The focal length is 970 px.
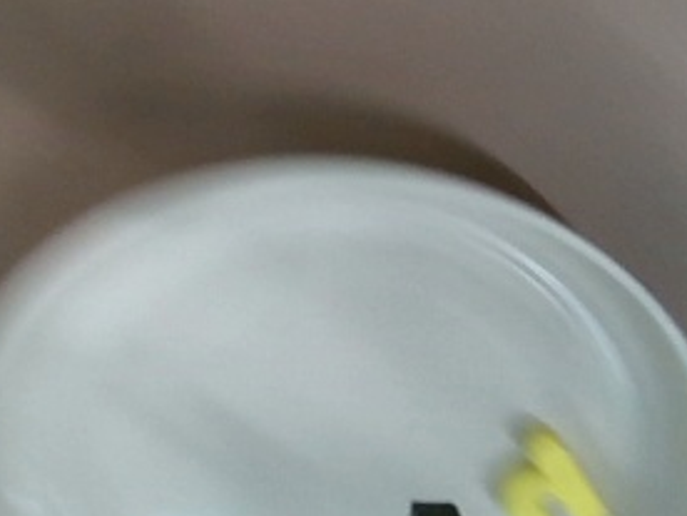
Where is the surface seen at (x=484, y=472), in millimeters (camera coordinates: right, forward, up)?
(38, 274, -58)

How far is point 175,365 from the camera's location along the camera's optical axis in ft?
0.840

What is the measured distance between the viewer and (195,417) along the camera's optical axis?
0.265 metres

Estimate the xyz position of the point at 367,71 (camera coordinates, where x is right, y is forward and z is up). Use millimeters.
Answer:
(5, 225, 44)

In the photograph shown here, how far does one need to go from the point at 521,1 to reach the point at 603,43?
0.071ft

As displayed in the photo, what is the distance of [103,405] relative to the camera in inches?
10.26

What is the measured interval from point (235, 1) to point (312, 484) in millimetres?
137

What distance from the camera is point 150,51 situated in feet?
0.728

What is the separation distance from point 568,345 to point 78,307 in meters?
0.125

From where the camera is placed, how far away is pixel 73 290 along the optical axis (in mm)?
235

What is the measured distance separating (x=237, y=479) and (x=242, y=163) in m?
0.094

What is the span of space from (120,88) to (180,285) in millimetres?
52

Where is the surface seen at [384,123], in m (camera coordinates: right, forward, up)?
(0.009, 0.231, 0.032)

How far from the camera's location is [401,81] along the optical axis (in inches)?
8.89

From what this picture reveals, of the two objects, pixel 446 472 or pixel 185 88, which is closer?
pixel 185 88

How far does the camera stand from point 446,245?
238 mm

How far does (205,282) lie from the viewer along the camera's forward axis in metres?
0.243

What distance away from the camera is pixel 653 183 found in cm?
23.9

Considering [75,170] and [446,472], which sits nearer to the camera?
[75,170]

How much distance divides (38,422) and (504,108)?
14.8 centimetres
